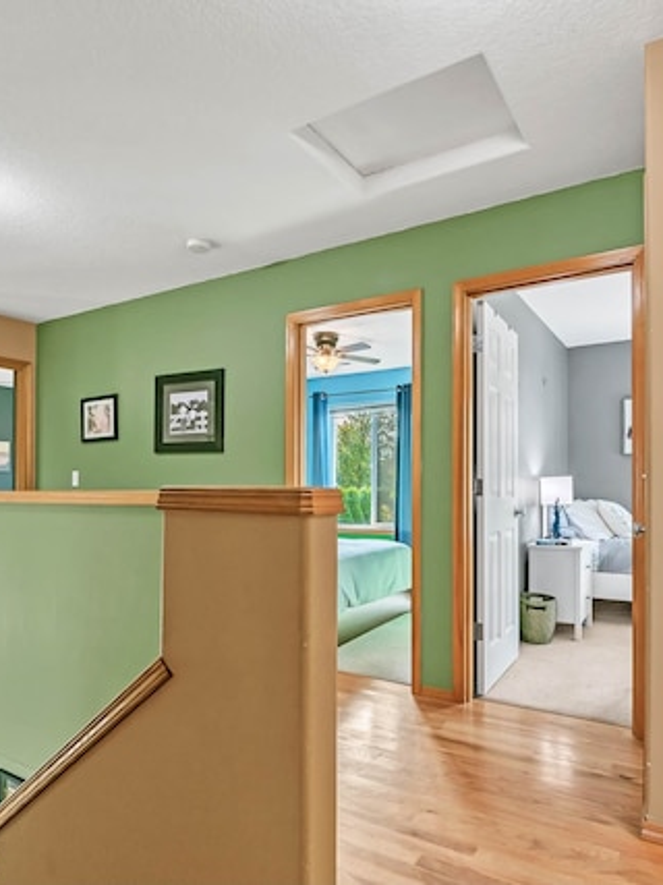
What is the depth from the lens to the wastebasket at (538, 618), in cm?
418.6
